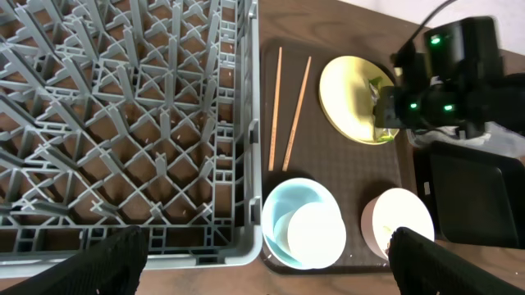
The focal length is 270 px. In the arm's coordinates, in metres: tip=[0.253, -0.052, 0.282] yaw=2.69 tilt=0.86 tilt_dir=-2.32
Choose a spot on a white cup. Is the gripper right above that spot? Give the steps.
White cup: pixel (308, 229)
Where the gripper would land: (192, 244)
Error right in the image ≈ 0.126 m
Error up in the image ≈ 0.018 m
Image right, in the arm's axes = (cos(yaw), sin(yaw)) = (cos(2.69), sin(2.69)) = (-0.900, 0.436)
Image up, in the arm's axes = (-sin(yaw), cos(yaw)) = (-0.436, -0.900)
Move = error right × image right + error up × image up = 0.126 × (-0.900, 0.436) + 0.018 × (-0.436, -0.900) = (-0.121, 0.039) m
New position = tip + move = (0.253, -0.052) + (-0.121, 0.039) = (0.132, -0.013) m
Distance to move = √((-0.121)² + 0.039²) = 0.127 m
Lined up (within 0.02 m)? 0.127 ≥ 0.02, so no
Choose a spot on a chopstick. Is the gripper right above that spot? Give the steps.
Chopstick: pixel (305, 78)
Where the gripper would land: (192, 244)
Error right in the image ≈ 0.174 m
Error up in the image ≈ 0.294 m
Image right, in the arm's axes = (cos(yaw), sin(yaw)) = (cos(2.69), sin(2.69)) = (-0.900, 0.436)
Image up, in the arm's axes = (-sin(yaw), cos(yaw)) = (-0.436, -0.900)
Move = error right × image right + error up × image up = 0.174 × (-0.900, 0.436) + 0.294 × (-0.436, -0.900) = (-0.285, -0.189) m
New position = tip + move = (0.253, -0.052) + (-0.285, -0.189) = (-0.032, -0.241) m
Distance to move = √((-0.285)² + (-0.189)²) = 0.342 m
Lined up (within 0.02 m)? 0.342 ≥ 0.02, so no
